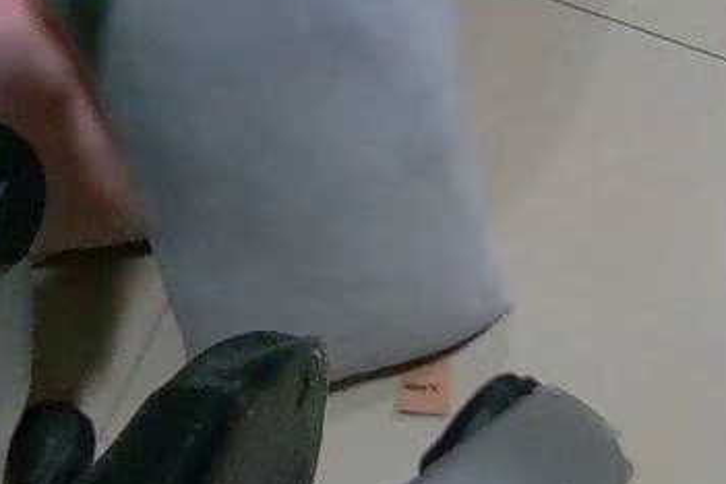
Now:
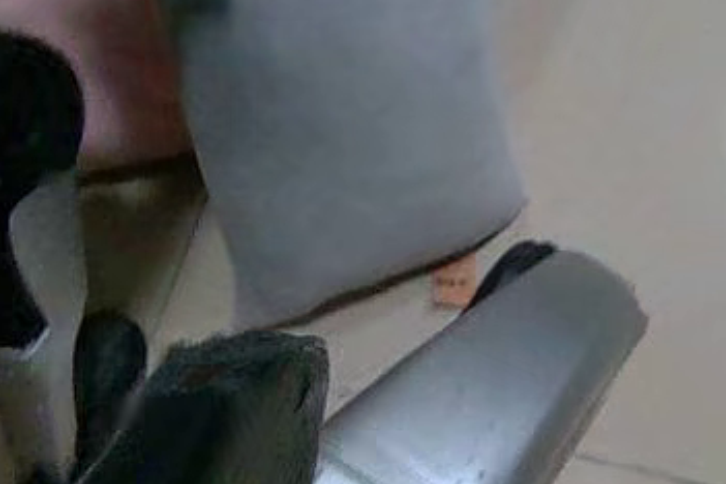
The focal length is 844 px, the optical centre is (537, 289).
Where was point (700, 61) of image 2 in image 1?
[696, 173]
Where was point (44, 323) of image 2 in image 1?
out of view
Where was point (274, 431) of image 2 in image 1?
on the gripper
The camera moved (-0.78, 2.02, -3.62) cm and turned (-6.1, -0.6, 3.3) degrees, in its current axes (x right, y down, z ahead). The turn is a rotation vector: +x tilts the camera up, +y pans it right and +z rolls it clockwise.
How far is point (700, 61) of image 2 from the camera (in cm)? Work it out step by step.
Match in image 1: (696, 173)
Lens distortion: small
With the camera's turn undone = (696, 173) rotated by (6.1, 0.6, -3.3) degrees = (699, 70)
Disparity in y = 70 − 61 = 9 px, too small to triangulate
Depth ≈ 83.7 cm
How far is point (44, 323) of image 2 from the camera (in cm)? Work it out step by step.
Match in image 1: out of view, so can't triangulate
Depth ≈ 53.0 cm
